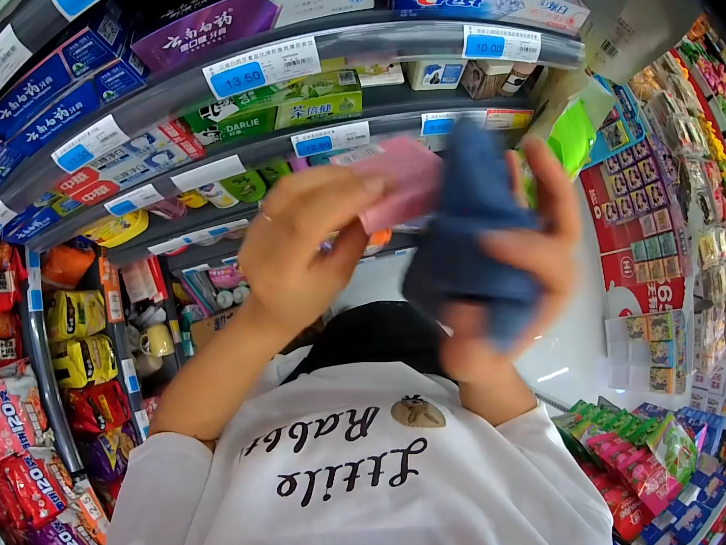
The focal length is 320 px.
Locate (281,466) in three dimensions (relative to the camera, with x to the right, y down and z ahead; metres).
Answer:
(-0.063, 0.164, 0.223)

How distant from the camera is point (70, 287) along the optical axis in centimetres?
61.4

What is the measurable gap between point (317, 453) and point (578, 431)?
2.883 ft

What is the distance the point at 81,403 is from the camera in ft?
1.575

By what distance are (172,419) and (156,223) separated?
1.691 ft

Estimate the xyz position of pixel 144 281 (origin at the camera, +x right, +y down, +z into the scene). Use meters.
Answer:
(-0.754, 0.024, 0.901)

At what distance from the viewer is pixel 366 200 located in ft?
0.490

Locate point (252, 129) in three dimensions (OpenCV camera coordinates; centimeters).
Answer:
(-12.4, -17.2, 32.8)

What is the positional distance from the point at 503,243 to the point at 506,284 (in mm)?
17

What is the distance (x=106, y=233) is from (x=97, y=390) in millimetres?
409

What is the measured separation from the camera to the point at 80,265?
24.05 inches

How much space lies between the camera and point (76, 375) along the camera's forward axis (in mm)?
481

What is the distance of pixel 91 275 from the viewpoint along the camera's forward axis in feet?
2.098

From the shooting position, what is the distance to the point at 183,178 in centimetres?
34.9

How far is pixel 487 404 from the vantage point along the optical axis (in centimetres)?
27.2

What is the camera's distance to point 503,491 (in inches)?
6.92
